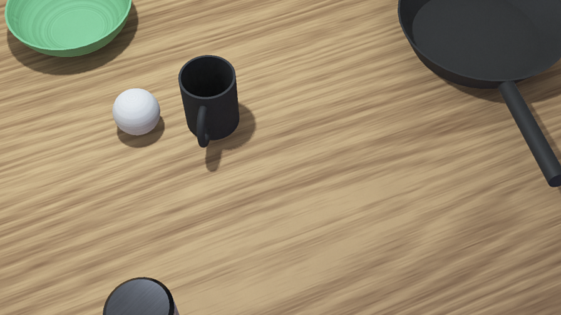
The actual distance between the mug seen at (209, 109) and pixel (96, 29) is close to 0.274 m.
From the viewpoint of this photo, the mug seen at (209, 109) is 0.793 m away.
Between the ball seen at (136, 111) and the bowl seen at (66, 24), the one closer to the camera is the ball.
The range from the camera to pixel (9, 290) is 0.735 m.
Pixel (291, 109) appears at a camera distance of 0.876 m.
Seen from the camera, pixel (121, 24) lies at a depth of 0.895 m.
Seen from the camera, pixel (535, 97) lies at a depth of 0.888 m.
